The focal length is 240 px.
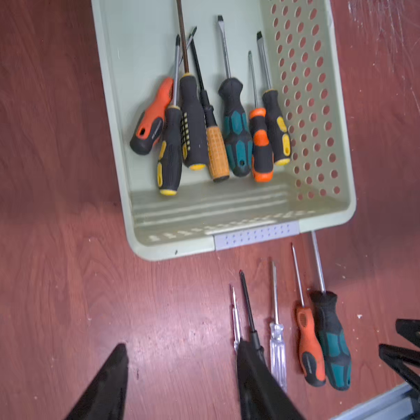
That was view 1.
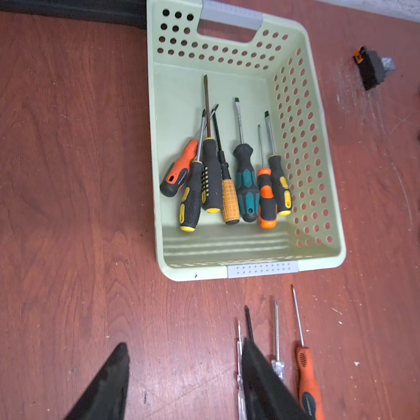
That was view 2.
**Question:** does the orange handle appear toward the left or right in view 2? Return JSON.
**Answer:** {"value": "right"}

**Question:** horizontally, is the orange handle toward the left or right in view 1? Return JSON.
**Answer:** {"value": "right"}

